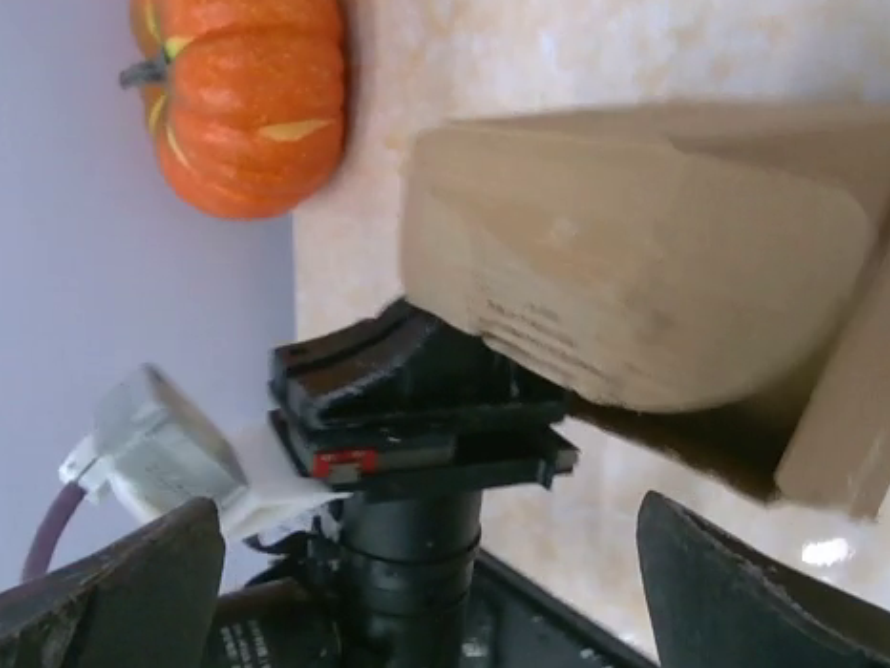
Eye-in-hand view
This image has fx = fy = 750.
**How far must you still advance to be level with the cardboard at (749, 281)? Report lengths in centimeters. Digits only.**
3.3

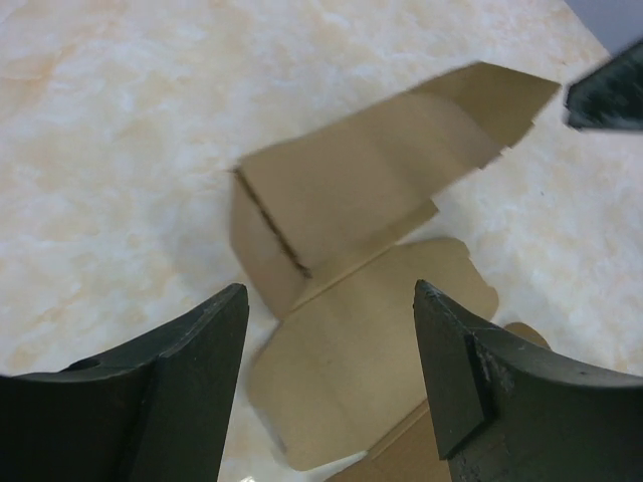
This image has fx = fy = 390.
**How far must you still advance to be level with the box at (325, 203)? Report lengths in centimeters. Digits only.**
4.6

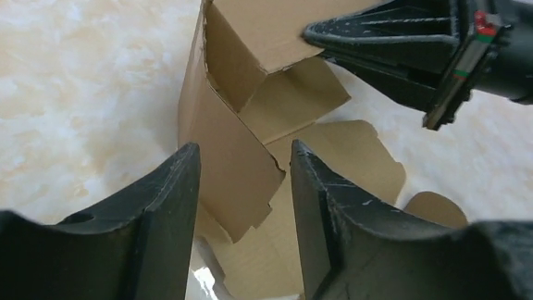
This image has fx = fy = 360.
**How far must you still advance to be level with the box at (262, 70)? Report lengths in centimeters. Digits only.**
5.3

